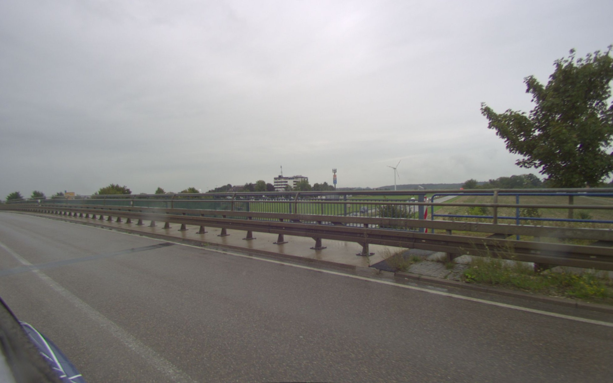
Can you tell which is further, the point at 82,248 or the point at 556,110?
the point at 556,110

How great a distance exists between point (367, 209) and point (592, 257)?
5874mm

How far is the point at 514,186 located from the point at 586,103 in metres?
8.37

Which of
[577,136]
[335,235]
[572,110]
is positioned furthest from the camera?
[572,110]

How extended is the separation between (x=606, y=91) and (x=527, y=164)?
309 centimetres

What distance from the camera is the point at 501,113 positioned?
12306 mm

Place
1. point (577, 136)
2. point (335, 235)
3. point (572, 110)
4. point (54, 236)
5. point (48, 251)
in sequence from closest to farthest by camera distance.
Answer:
point (335, 235) < point (48, 251) < point (577, 136) < point (572, 110) < point (54, 236)

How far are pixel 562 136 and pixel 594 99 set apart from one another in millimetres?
2014

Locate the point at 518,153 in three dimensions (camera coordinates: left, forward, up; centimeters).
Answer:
(-891, 1307, 149)

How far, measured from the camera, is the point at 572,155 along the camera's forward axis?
406 inches

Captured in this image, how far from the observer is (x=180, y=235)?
10.9m

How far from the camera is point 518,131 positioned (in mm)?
11417

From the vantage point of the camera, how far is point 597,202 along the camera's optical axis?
4.51 metres

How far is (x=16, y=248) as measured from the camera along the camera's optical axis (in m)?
9.27

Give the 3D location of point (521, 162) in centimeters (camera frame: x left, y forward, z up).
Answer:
(-850, 1232, 106)

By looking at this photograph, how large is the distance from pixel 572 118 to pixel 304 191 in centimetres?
985

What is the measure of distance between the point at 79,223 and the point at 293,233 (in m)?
15.7

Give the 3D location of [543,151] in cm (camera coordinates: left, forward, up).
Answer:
(-795, 1046, 126)

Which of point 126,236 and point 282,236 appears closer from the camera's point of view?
point 282,236

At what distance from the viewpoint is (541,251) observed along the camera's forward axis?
4745 millimetres

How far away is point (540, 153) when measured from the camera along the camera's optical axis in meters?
10.6

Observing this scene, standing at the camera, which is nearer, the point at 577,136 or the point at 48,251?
the point at 48,251

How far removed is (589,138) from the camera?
32.6ft
